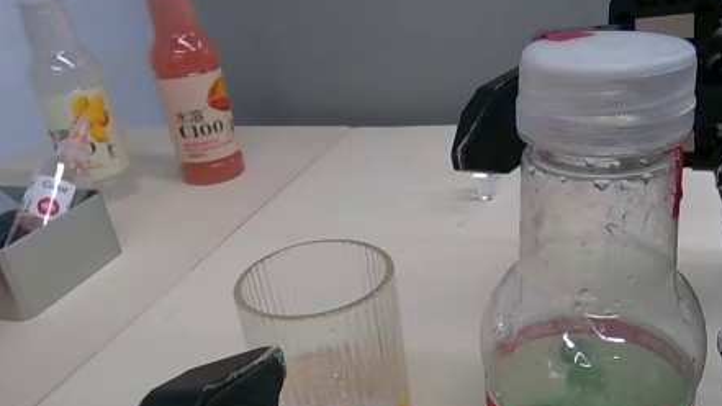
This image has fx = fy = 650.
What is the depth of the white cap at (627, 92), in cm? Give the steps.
True size ≈ 3.8 cm
Endpoints: (519, 92), (693, 92)
Size in the image = 693 − 519 = 174 px
Distance from the camera = focal length × true size ÷ size in the image = 650 × 3.8 ÷ 174 = 14.2 cm
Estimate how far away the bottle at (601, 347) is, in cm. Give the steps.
True size ≈ 6.0 cm
Endpoints: (482, 347), (704, 347)
Size in the image = 704 − 482 = 222 px
Distance from the camera = focal length × true size ÷ size in the image = 650 × 6.0 ÷ 222 = 17.6 cm
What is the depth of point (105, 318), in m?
0.436
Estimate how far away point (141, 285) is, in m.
0.471
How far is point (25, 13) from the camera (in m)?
0.546
